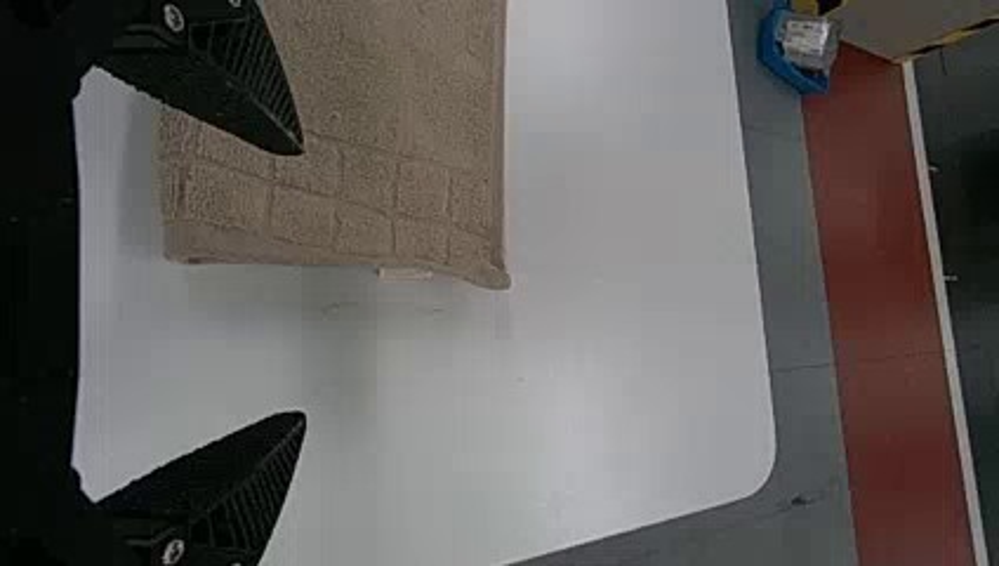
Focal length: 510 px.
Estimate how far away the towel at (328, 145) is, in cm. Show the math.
Real size ≈ 17.0 cm
Edges: (161, 145), (500, 145)
Apparent size = 500 - 161 = 339 px
Distance from the camera = focal length · real size / apparent size = 510 · 17.0 / 339 = 25.6 cm
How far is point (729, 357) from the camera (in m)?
0.378
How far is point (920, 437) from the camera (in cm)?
202.0
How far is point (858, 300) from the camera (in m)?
1.944
